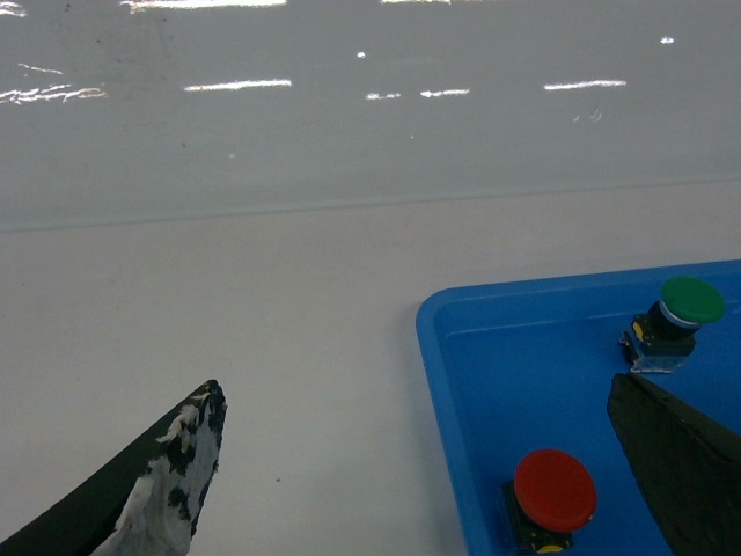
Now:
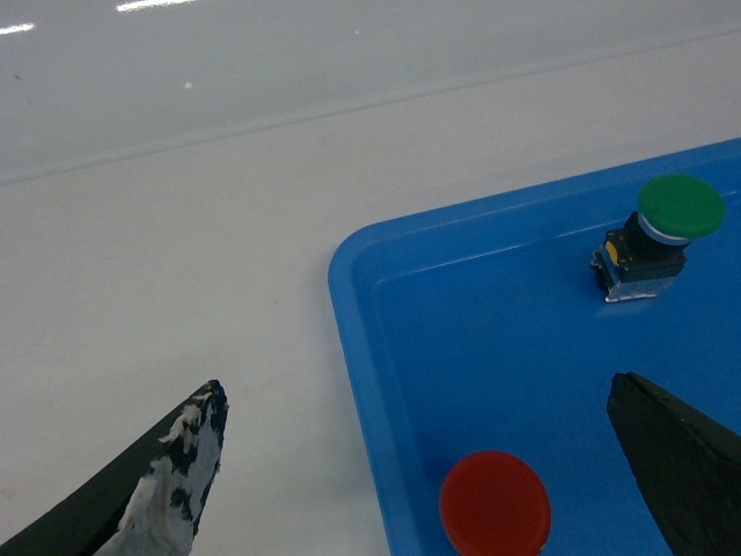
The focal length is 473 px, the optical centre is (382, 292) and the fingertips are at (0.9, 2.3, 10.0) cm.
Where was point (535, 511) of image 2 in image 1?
[585, 491]
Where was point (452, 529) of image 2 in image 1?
[524, 498]
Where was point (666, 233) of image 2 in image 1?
[681, 318]
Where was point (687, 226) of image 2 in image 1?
[696, 314]
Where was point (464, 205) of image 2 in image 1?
[523, 283]
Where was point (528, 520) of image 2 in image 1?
[580, 496]
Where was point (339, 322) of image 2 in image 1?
[424, 357]
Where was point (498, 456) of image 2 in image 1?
[556, 452]
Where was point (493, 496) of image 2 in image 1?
[554, 477]
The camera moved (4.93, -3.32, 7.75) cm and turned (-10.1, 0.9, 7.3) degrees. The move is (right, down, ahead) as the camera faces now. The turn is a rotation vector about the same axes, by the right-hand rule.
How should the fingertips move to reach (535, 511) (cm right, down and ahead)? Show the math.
Same point in image 1: (585, 491)
Lens distortion: small
Corrected for the turn = (585, 491) rotated by (10.1, -0.9, -7.3) degrees = (583, 373)
Parallax in y = 373 - 511 = -138 px
Pixels from centre = 373 - 292 = 81 px
Depth = (focal length * move down - pixels from centre * move ahead) / parallax = (473 * (-3.32) - 81 * 7.75) / (-138) = (-1570.36 - 627.75) / (-138) = -2198.11 / (-138) = 15.9 cm
Right of the camera = (x - centre x) * depth / focal length = (535 - 382) * 15.9 / 473 = 5.1 cm
Down from the camera = (y - centre y) * depth / focal length = (511 - 292) * 15.9 / 473 = 7.4 cm
Offset = (right, down, depth) - fingertips = (5.1, 7.4, 15.9) - (0.9, 2.3, 10.0) = (4.2, 5.1, 5.9) cm
Would the fingertips close on that exact spot? no
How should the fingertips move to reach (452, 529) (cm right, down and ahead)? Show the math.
Same point in image 1: (524, 498)
Lens distortion: small
Corrected for the turn = (524, 498) rotated by (10.1, -0.9, -7.3) degrees = (527, 387)
Parallax in y = 387 - 529 = -142 px
Pixels from centre = 387 - 292 = 95 px
Depth = (focal length * move down - pixels from centre * move ahead) / parallax = (473 * (-3.32) - 95 * 7.75) / (-142) = (-1570.36 - 736.25) / (-142) = -2306.61 / (-142) = 16.2 cm
Right of the camera = (x - centre x) * depth / focal length = (452 - 382) * 16.2 / 473 = 2.4 cm
Down from the camera = (y - centre y) * depth / focal length = (529 - 292) * 16.2 / 473 = 8.1 cm
Offset = (right, down, depth) - fingertips = (2.4, 8.1, 16.2) - (0.9, 2.3, 10.0) = (1.5, 5.8, 6.2) cm
Would the fingertips close on that exact spot? no
